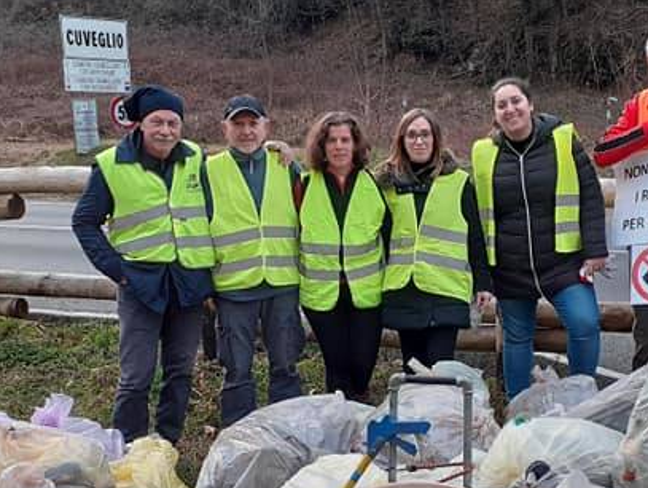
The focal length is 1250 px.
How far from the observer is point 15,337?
8601mm

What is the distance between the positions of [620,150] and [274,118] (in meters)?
22.7

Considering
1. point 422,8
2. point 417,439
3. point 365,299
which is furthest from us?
point 422,8

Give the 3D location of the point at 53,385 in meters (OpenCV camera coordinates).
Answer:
(-1.60, 0.84, 7.46)

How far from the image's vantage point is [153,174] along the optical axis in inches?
230

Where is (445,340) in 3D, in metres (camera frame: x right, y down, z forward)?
(0.57, 0.46, 5.88)

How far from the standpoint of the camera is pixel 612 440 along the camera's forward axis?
436 cm

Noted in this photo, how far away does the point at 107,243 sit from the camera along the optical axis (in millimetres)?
5751

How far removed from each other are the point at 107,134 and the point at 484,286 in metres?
21.0

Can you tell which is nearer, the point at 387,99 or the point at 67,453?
the point at 67,453

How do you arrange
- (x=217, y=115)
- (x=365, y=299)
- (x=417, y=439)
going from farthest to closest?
(x=217, y=115)
(x=365, y=299)
(x=417, y=439)

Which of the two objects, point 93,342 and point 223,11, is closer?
point 93,342

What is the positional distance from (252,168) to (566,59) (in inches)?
1090

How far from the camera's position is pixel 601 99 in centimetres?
3034

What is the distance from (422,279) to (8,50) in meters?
37.3

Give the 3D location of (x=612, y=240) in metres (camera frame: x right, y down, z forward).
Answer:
(1.36, -0.02, 5.84)

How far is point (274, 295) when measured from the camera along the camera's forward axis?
5924 millimetres

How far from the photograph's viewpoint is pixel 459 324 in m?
5.80

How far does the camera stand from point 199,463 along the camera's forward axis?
5.93 m

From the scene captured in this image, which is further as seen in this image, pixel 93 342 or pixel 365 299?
pixel 93 342

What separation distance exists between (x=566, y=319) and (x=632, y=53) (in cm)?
2511

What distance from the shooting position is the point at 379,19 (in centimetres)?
3715

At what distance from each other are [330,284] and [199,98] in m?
27.3
